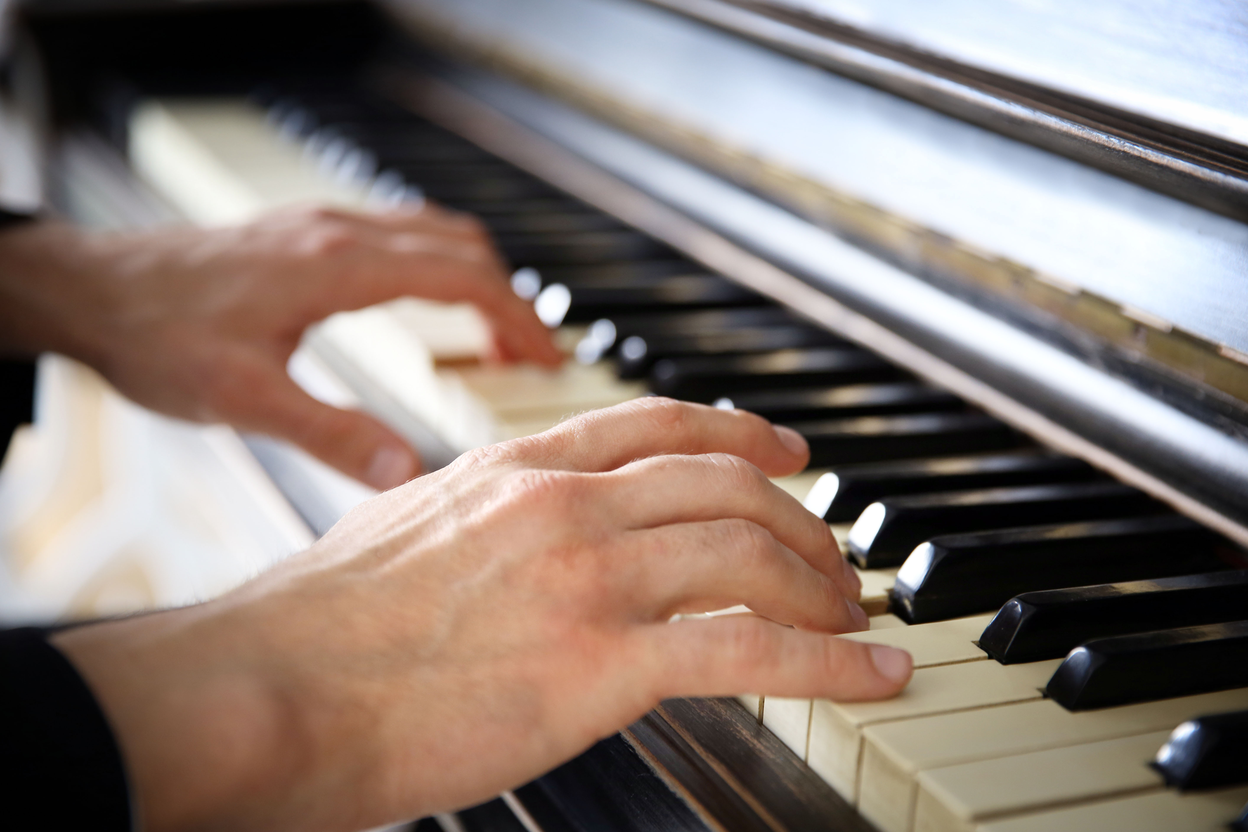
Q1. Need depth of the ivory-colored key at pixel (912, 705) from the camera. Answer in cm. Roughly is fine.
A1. 35 cm

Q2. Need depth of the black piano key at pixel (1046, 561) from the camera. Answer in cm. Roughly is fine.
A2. 40 cm

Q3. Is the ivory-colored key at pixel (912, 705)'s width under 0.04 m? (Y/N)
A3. Y

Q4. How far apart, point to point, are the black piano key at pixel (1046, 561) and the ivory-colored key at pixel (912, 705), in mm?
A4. 66 mm

